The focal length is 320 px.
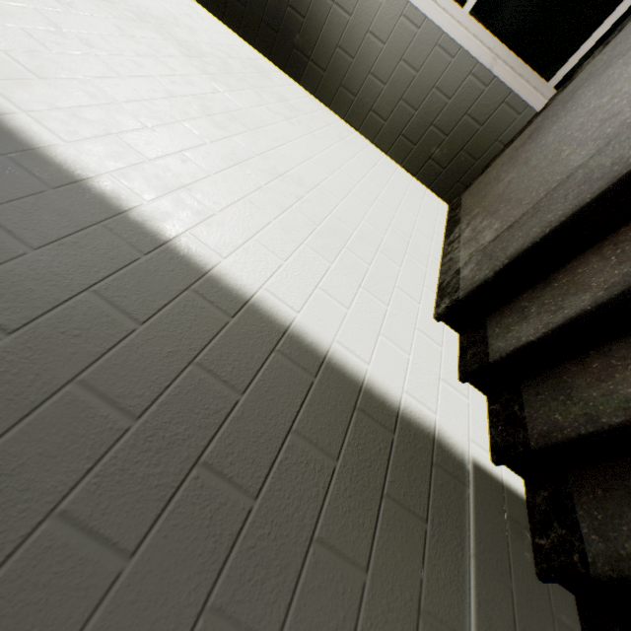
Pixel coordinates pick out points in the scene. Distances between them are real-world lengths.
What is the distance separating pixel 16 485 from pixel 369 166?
2.65m

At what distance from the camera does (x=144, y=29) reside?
1.94 m

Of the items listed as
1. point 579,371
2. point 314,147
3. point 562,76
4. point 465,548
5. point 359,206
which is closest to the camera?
point 465,548

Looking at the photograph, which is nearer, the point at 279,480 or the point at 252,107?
the point at 279,480

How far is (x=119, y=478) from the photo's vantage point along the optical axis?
0.65 meters

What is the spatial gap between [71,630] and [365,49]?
3.43m

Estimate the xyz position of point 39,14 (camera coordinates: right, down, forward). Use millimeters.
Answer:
(-1285, -1405, 1472)

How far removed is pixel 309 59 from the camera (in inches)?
107

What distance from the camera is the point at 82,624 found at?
0.52 metres

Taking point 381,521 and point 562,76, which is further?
point 562,76

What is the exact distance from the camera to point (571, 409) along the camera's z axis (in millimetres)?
1079

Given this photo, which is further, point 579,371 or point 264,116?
point 264,116

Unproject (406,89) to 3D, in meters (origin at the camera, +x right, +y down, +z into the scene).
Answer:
(0.75, -1.86, 2.59)

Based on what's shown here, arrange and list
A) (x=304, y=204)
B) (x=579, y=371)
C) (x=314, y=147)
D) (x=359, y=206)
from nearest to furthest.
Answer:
(x=579, y=371) → (x=304, y=204) → (x=359, y=206) → (x=314, y=147)

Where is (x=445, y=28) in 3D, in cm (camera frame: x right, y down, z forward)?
(94, -209, 229)

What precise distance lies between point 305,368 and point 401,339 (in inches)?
21.8

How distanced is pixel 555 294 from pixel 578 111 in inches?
48.4

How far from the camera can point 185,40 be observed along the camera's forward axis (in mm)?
2148

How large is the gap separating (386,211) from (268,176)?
90 centimetres

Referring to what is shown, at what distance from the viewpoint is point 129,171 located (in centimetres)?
117

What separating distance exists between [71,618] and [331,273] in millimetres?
1236

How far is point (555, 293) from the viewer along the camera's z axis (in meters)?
1.24

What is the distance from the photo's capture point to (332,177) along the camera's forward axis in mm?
2043
